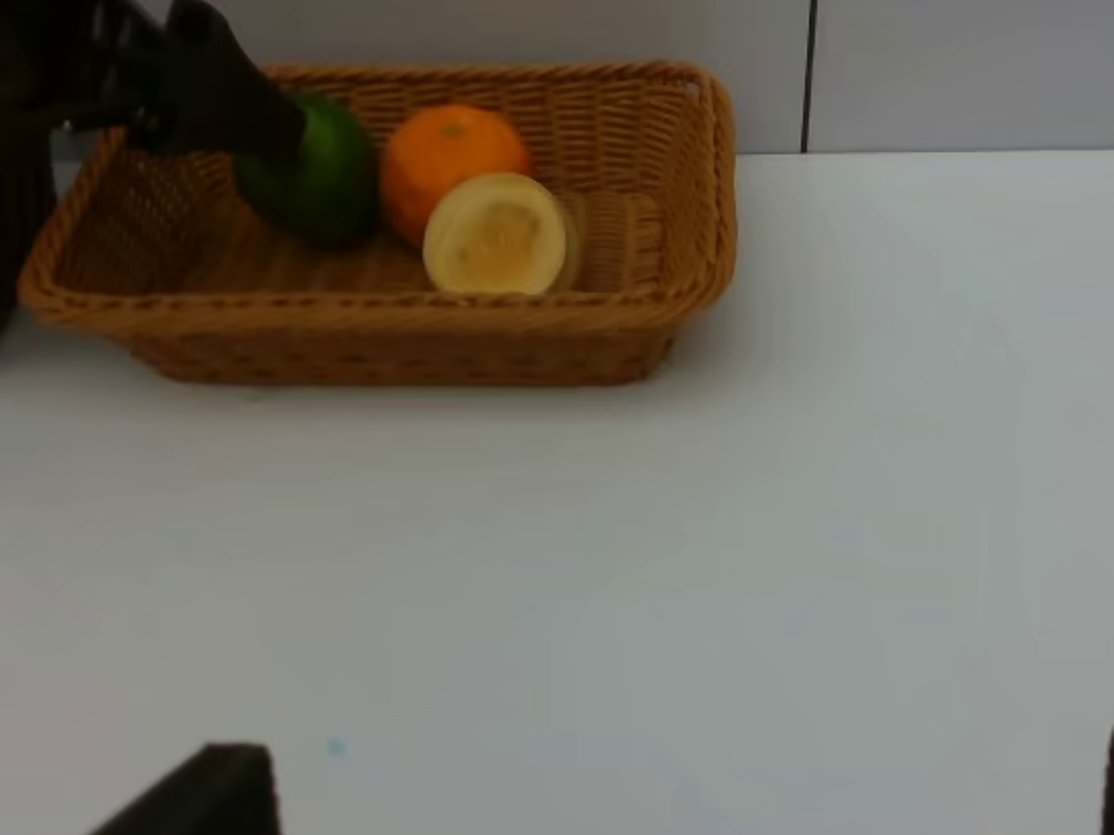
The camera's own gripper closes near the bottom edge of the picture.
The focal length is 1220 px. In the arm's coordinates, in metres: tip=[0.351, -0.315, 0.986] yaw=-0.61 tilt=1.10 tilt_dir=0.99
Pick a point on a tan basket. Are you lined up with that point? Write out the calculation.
Tan basket: at (409, 354)
Spot straight below the gripper: below the image
Gap right in the image ≈ -0.116 m
Gap up in the image ≈ 0.316 m
Image right, in the arm's axes = (cos(yaw), sin(yaw)) = (cos(-0.61), sin(-0.61)) = (0.820, -0.573)
Image up, in the arm's axes = (-sin(yaw), cos(yaw)) = (0.573, 0.820)
Move = gap right × image right + gap up × image up = -0.116 × (0.820, -0.573) + 0.316 × (0.573, 0.820) = (0.086, 0.326) m
Goal = tip + move = (0.351, -0.315) + (0.086, 0.326) = (0.437, 0.011) m
Length of the move = √(0.086² + 0.326²) = 0.337 m
Lined up (within 0.02 m)? 0.337 ≥ 0.02, so no
